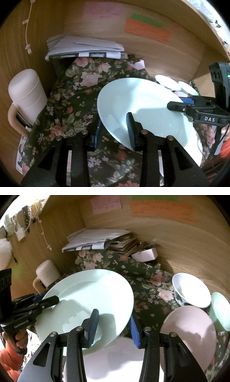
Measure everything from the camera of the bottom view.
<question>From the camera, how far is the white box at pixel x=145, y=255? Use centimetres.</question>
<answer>approx. 22.7 centimetres</answer>
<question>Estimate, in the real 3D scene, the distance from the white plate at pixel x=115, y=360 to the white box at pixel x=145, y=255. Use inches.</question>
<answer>approx. 10.6 inches</answer>
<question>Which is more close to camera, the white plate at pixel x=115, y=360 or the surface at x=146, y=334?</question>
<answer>the surface at x=146, y=334</answer>
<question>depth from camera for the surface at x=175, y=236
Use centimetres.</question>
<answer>approx. 17.9 centimetres</answer>
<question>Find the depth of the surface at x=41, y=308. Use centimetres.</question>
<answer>approx. 11.9 centimetres</answer>
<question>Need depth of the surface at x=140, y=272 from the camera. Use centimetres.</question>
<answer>approx. 24.0 centimetres</answer>
